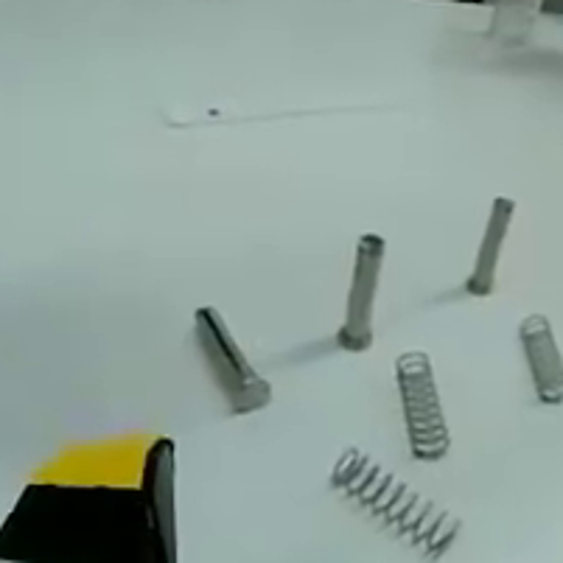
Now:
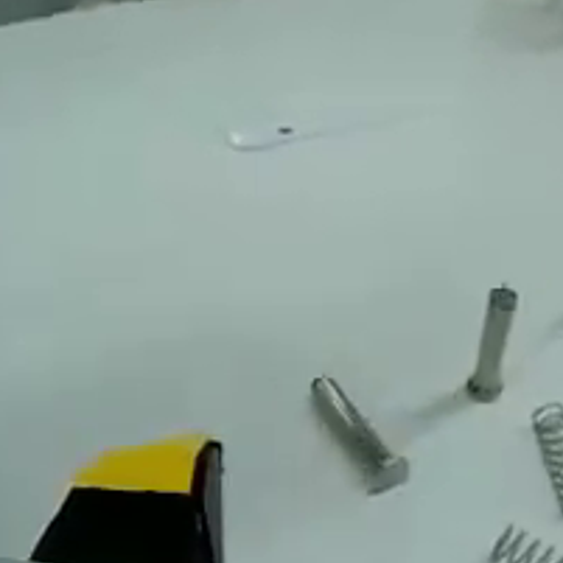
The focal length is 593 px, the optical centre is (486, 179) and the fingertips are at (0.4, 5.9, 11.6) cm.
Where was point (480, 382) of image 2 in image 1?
[350, 331]
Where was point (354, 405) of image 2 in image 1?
[230, 333]
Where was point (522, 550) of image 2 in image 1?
[364, 479]
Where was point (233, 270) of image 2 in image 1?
[147, 222]
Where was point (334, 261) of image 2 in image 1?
[238, 223]
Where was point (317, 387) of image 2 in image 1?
[200, 317]
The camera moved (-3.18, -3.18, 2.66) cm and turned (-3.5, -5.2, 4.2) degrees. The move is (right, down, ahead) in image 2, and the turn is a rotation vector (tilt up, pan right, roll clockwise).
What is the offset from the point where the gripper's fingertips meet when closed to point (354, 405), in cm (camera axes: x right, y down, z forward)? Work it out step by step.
In image 1: (230, 333)
Lens distortion: significant, but it mostly cancels in the depth
With the camera's turn undone = (230, 333) rotated by (3.5, 5.2, -4.2) degrees = (305, 306)
Shift in y = 306 - 405 = -99 px
Pixels from centre = 306 - 179 = 127 px
Depth = (focal length · move down - pixels from centre · move ahead) / shift = (593 · (-3.18) - 127 · 2.66) / (-99) = (-1885.74 - 337.82) / (-99) = -2223.56 / (-99) = 22.5 cm
Right of the camera ≈ -5.4 cm
Down from the camera ≈ 9.2 cm
Offset = (right, down, depth) - fingertips = (-5.4, 9.2, 22.5) - (0.4, 5.9, 11.6) = (-5.8, 3.3, 10.9) cm
Between the fingers? no
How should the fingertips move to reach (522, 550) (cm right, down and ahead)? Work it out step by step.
In image 1: (364, 479)
Lens distortion: too large to triangulate
Estimated depth ≈ 18.9 cm
Right of the camera ≈ 1.3 cm
Down from the camera ≈ 13.8 cm
Offset = (right, down, depth) - fingertips = (1.3, 13.8, 18.9) - (0.4, 5.9, 11.6) = (0.9, 7.9, 7.3) cm
Between the fingers? no
